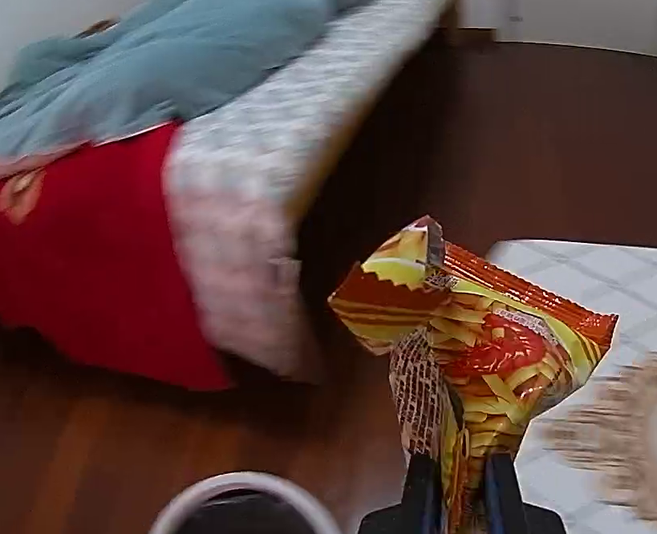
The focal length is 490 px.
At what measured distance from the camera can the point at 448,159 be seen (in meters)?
1.42

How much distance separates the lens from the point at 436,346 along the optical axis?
0.11m

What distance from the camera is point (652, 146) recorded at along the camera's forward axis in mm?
1329

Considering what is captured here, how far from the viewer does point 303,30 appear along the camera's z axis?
921mm

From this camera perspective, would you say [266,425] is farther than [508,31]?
No

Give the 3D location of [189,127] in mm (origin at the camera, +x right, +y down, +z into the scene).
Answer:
(-225, -219, 733)

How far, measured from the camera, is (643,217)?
107.7cm

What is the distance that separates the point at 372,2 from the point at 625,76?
1.27 meters

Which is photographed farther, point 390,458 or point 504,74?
point 504,74

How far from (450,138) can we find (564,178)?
40.7 cm

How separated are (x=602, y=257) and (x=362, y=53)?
2.245 ft

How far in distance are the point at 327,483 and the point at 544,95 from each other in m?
1.60

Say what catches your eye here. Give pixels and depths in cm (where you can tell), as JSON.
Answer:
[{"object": "red cover", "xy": [52, 268], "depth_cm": 81.2}, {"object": "dark wooden floor", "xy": [12, 436]}, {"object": "rumpled blue blanket", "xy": [196, 43], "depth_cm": 75.7}, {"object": "bed", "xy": [261, 171], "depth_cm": 62.7}, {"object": "crumpled red-and-yellow snack wrapper", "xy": [485, 356], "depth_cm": 10.5}]

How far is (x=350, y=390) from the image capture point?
0.90m

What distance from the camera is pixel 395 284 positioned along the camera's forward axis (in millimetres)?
106

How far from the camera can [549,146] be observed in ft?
4.57

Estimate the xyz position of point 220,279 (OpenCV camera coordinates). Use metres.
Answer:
(-0.151, 0.014, 0.673)

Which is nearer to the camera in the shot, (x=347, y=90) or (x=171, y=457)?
(x=347, y=90)
